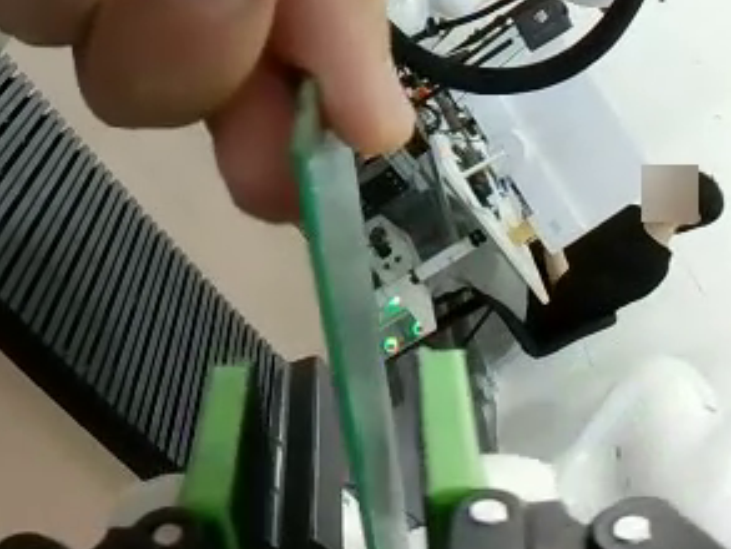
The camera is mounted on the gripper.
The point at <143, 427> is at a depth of 0.471 m.
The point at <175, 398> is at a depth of 0.514 m.
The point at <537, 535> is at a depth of 0.106 m.
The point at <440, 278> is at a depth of 2.899 m.
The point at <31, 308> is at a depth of 0.435 m.
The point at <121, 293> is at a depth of 0.520 m.
